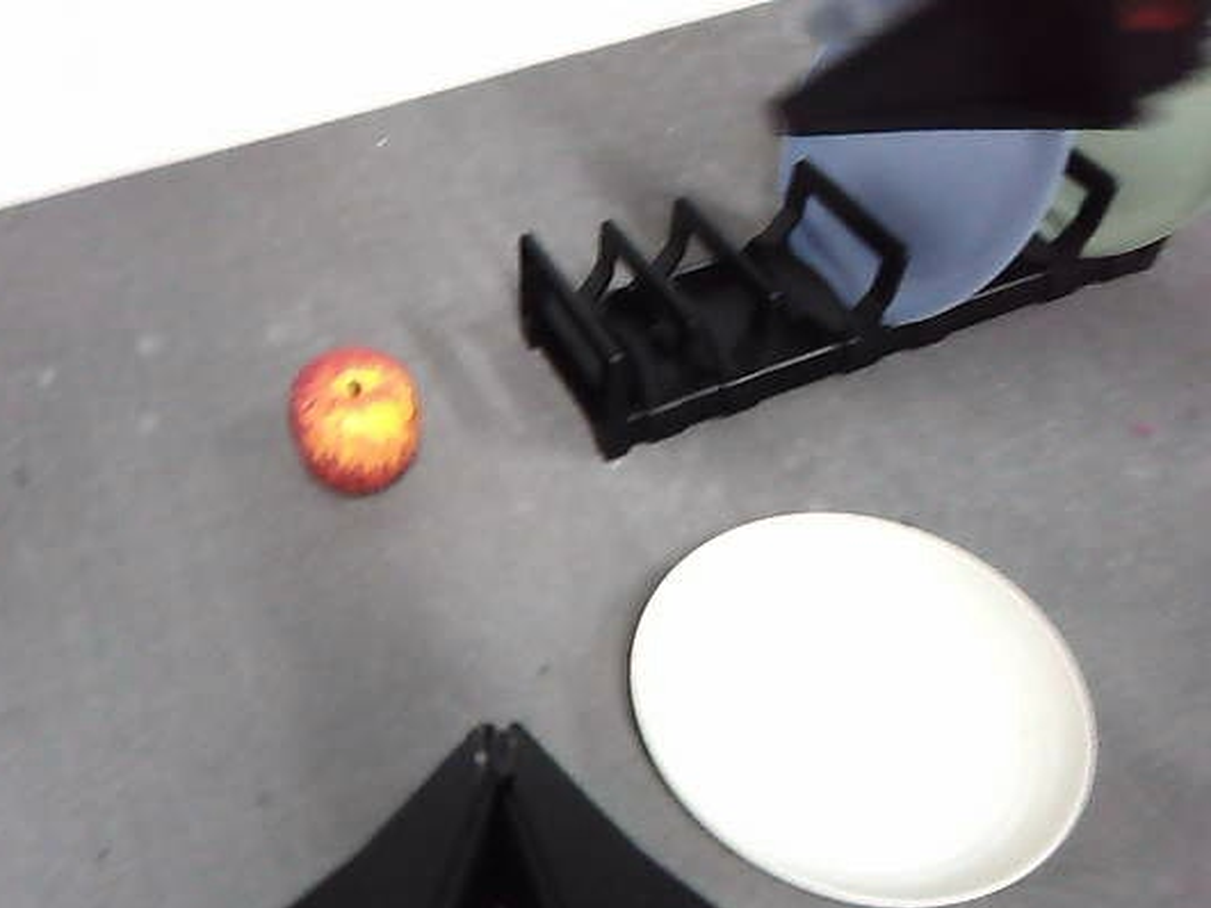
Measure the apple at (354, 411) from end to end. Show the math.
Physical span ~ 7.9 cm
Edges: (354, 347), (354, 493)
Apparent span = 493 - 347 = 146 px
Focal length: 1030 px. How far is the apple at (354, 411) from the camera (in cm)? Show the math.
Distance = focal length * physical span / apparent span = 1030 * 7.9 / 146 = 55.7 cm
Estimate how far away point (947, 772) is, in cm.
45.9
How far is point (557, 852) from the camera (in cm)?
9.5
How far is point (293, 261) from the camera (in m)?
0.710
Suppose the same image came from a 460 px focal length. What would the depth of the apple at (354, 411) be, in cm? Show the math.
Distance = focal length * physical span / apparent span = 460 * 7.9 / 146 = 24.9 cm
